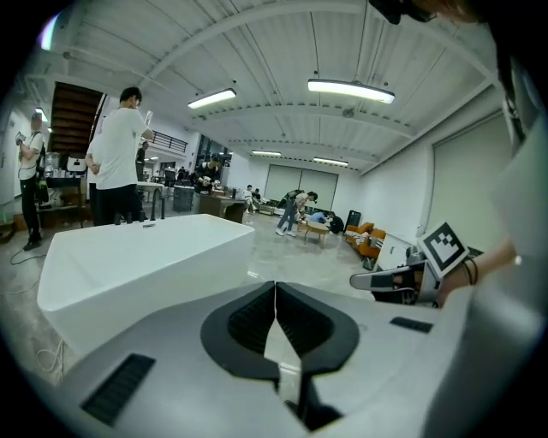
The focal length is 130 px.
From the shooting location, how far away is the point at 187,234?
81.6cm

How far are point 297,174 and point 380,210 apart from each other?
320.3 centimetres

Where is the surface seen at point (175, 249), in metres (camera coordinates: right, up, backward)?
(-0.542, -0.166, -0.601)

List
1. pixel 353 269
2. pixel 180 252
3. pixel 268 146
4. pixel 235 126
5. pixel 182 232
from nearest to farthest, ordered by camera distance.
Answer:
1. pixel 180 252
2. pixel 182 232
3. pixel 353 269
4. pixel 235 126
5. pixel 268 146

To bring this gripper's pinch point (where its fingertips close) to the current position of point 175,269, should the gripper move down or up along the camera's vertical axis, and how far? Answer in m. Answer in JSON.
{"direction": "down", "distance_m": 0.178}

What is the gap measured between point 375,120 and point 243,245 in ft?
10.22

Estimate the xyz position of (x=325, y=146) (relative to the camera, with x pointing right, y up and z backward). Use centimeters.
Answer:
(171.1, 241.0, -380.7)

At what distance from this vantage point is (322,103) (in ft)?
6.32

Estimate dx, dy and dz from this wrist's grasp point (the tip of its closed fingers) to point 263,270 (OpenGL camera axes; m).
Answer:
(-0.147, -0.611, -1.486)

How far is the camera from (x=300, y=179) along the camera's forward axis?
196.91 inches

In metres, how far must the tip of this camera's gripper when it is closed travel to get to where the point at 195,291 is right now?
0.80

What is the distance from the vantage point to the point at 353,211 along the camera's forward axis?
14.980ft

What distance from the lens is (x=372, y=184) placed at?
3893 millimetres

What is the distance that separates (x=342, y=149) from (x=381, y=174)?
1509mm

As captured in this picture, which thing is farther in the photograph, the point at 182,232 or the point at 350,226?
the point at 350,226

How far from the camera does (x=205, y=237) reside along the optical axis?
2.808 feet

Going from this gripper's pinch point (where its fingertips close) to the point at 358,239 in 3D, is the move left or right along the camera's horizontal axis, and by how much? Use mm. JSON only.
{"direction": "right", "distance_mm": 2033}

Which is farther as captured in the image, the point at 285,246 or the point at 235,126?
the point at 235,126

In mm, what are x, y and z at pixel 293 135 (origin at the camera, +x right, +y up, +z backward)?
(587, 2575, -3558)

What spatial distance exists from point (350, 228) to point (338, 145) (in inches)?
106.02

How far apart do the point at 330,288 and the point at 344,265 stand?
92.0cm

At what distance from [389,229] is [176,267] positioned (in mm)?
3867

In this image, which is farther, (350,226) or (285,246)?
(350,226)

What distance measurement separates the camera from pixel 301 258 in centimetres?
216.2

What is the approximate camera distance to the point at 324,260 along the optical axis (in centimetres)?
224.3

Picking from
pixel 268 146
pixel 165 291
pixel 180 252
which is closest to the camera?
pixel 165 291

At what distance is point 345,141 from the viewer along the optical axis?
3.15 metres
